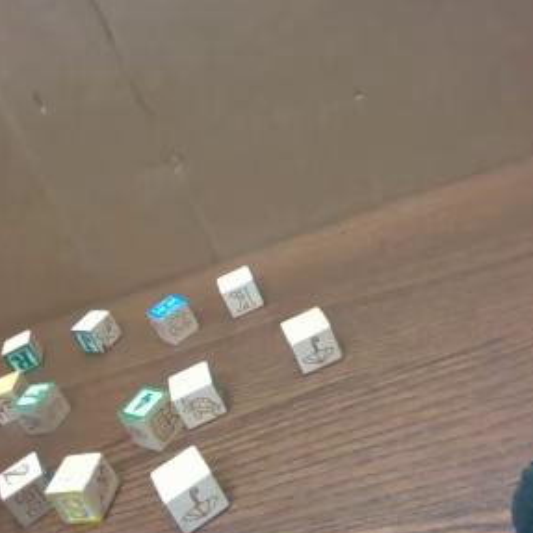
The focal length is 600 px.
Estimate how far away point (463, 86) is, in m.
0.539
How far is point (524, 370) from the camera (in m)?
0.340
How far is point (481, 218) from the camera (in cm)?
50.3
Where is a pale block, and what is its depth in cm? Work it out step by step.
Location: (194, 500)
Edge pixels: (171, 461), (208, 521)
Size in pixels = sqrt((208 - 171)^2 + (521 - 461)^2) = 70 px
True size: about 3.9 cm
Distance from the camera = focal length * true size / size in pixels = 600 * 3.9 / 70 = 33.4 cm
